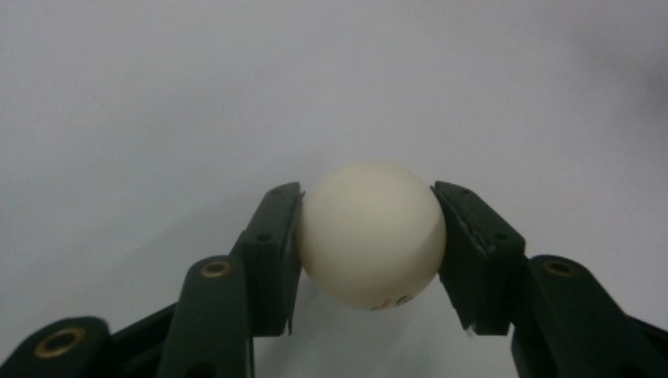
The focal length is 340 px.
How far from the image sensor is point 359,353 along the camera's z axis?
0.410 ft

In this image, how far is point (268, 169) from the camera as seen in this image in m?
0.154

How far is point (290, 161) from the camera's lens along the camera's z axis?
159 millimetres

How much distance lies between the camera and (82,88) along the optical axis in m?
0.156

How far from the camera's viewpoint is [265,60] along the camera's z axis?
0.186 meters

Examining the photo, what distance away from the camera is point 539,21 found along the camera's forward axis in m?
0.263

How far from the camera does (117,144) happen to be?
0.146m

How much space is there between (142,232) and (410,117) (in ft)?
0.459

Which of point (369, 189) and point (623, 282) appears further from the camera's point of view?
point (623, 282)

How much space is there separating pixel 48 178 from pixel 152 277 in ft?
0.195

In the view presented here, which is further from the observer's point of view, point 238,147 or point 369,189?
point 238,147

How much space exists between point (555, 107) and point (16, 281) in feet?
0.919

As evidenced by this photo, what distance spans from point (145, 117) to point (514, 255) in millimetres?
157

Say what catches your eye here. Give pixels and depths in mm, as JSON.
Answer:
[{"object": "white ball", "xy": [371, 237], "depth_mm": 70}]

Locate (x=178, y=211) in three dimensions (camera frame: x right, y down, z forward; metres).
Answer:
(-0.062, 0.009, 0.137)

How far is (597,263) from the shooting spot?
0.540ft

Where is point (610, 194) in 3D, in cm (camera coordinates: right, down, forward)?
(15.4, 0.3, 18.9)

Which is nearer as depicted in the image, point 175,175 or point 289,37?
point 175,175
